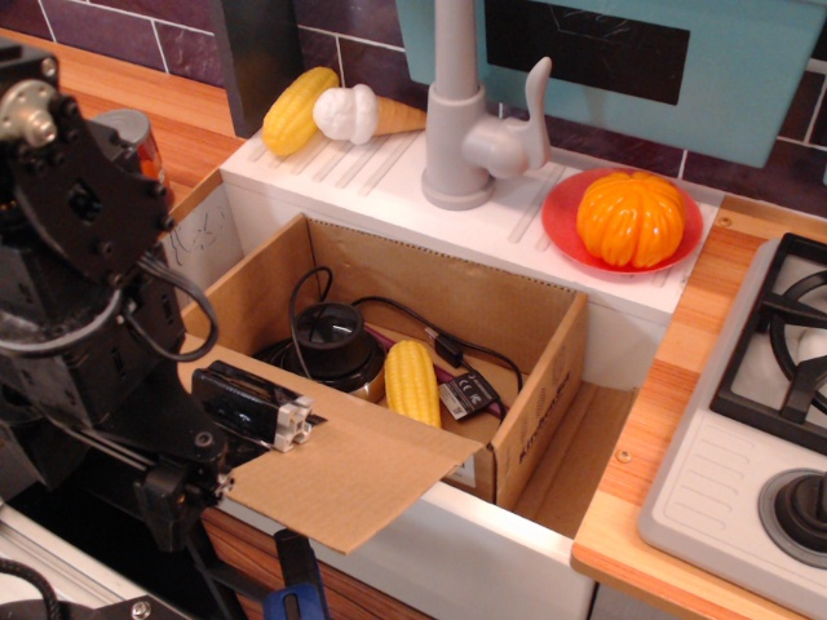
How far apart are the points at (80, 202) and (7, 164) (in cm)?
3.7
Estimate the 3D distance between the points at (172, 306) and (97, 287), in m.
0.052
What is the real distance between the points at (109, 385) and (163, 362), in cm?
2.4
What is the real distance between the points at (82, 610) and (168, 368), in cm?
8.4
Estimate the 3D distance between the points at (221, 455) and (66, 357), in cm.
5.4
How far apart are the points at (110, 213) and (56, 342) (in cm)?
3.8
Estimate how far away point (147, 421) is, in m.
0.242
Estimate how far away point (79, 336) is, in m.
0.205
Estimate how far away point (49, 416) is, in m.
0.241
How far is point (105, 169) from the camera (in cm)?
18.5
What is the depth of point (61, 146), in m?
0.169
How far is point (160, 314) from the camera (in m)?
0.246
